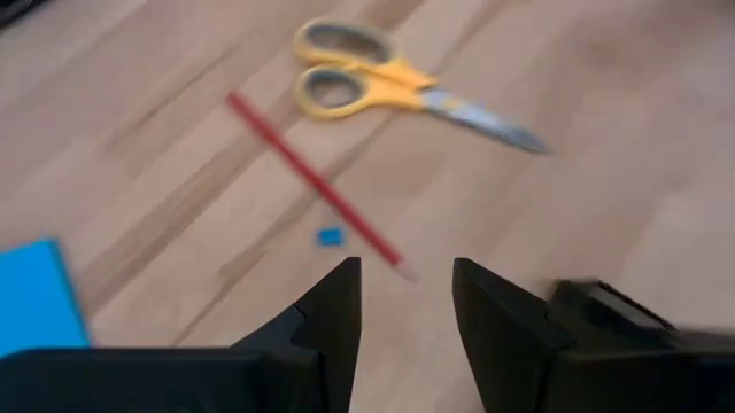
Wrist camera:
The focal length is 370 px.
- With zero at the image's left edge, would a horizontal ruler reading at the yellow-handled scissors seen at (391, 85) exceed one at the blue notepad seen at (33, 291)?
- Yes.
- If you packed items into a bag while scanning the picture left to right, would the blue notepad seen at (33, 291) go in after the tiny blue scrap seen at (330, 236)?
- No.
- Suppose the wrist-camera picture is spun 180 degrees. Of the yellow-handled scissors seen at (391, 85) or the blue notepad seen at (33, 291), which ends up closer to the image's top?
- The blue notepad.
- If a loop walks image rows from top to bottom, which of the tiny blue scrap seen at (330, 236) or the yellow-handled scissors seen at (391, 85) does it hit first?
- The yellow-handled scissors.
